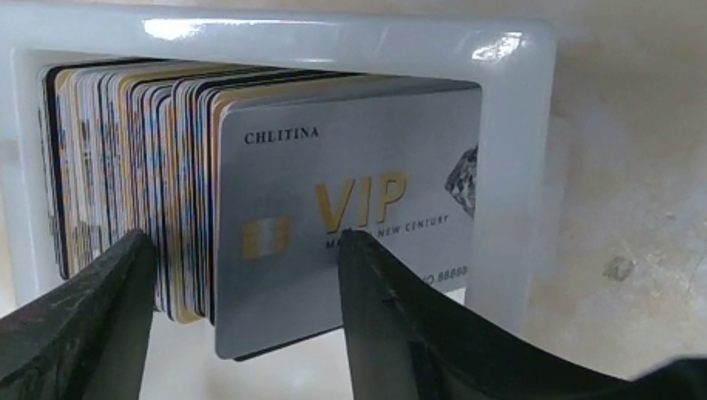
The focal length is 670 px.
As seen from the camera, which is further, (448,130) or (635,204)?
(635,204)

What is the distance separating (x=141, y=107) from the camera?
0.133 m

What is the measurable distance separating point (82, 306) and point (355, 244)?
56mm

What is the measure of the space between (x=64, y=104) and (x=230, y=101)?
4.3 cm

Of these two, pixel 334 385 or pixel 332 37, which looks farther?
pixel 334 385

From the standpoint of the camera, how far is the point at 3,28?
137 mm

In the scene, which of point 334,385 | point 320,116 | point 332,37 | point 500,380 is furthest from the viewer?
point 334,385

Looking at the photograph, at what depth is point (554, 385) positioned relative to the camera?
70 millimetres

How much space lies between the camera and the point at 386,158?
0.152m

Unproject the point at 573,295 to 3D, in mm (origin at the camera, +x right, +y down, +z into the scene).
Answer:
(61, 26, 200)

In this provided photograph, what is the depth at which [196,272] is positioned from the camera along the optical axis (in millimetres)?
141

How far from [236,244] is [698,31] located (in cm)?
12.1

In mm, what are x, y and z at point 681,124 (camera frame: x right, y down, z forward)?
(81, -19, 176)

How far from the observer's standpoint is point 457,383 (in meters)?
0.069

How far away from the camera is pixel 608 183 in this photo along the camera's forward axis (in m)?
0.186

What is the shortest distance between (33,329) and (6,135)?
0.262 feet

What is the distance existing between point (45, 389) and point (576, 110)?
0.151 m

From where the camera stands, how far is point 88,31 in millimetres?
129

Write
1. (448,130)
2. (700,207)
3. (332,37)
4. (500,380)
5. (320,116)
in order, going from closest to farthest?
(500,380) → (332,37) → (320,116) → (448,130) → (700,207)

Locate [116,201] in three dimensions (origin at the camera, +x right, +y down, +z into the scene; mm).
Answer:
(-53, 0, 143)

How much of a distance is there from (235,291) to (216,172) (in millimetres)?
27

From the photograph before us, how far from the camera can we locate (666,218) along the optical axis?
0.185 metres
